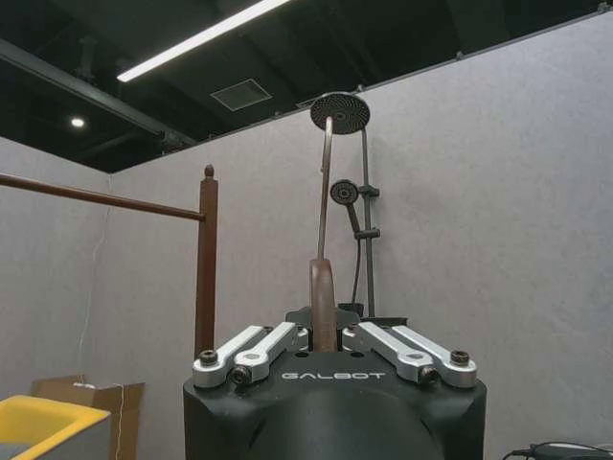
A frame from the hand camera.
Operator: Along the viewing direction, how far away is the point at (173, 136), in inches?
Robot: It's 193 inches away.
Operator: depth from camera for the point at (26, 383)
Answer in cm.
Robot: Maybe 221 centimeters.
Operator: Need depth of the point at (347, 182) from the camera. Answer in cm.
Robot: Depth: 150 centimeters.
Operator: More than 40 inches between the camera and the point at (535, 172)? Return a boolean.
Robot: true
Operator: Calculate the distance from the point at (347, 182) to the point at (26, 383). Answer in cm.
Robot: Just about 224 centimeters.
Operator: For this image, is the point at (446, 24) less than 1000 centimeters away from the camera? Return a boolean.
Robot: true
